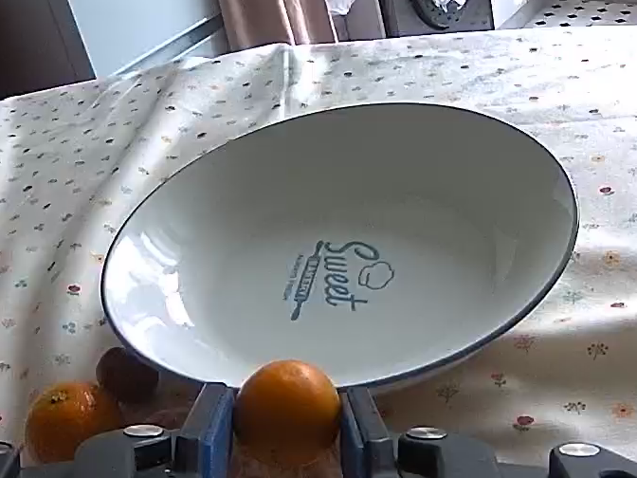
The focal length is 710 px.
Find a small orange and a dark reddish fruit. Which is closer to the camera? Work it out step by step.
Small orange: at (289, 403), depth ~ 13.4 cm
Dark reddish fruit: at (126, 374), depth ~ 28.0 cm
Comparison: 13.4 < 28.0
Closer: small orange
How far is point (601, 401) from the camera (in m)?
0.233
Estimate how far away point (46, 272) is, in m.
0.394
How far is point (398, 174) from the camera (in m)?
0.360
